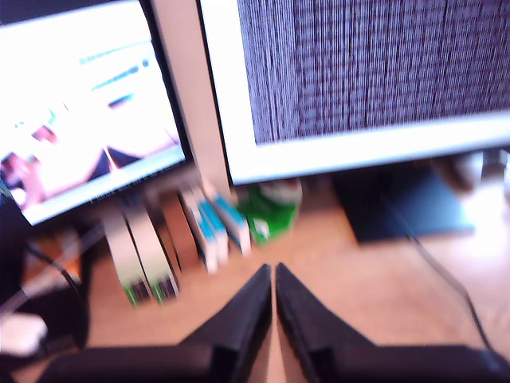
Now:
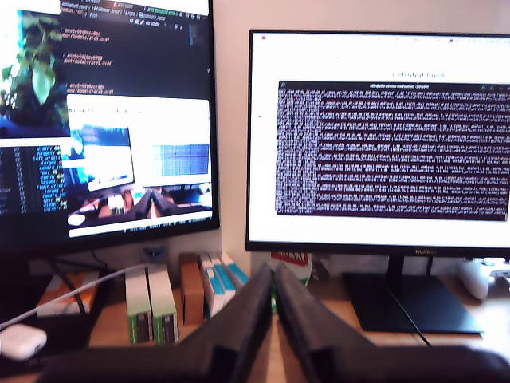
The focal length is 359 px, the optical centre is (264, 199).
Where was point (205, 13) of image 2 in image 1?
out of view
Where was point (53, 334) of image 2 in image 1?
[51, 315]
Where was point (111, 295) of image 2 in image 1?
[96, 252]
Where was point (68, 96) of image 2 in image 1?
out of view
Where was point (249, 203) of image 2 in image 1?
[224, 139]
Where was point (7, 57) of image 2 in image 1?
out of view
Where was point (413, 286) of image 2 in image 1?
[405, 179]
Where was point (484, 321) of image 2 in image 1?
[476, 211]
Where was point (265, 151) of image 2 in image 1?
[231, 74]
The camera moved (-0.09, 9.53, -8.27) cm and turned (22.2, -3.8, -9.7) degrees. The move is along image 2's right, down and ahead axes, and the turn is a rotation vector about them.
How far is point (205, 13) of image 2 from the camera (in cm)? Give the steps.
Same point in image 1: out of view, so can't triangulate
Depth ~ 55.1 cm
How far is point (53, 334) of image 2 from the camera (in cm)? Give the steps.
Same point in image 1: (51, 315)
Lens distortion: small
With the camera's turn undone = (51, 315) rotated by (-22.2, 3.8, 9.7) degrees = (10, 443)
Shift in y = 443 - 334 = 109 px
Pixels from centre = 443 - 199 = 244 px
Depth = (focal length * move down - pixels from centre * move ahead) / shift = (359 * 9.53 - 244 * (-8.27)) / 109 = (3421.27 - (-2017.88)) / 109 = 5439.15 / 109 = 49.9 cm
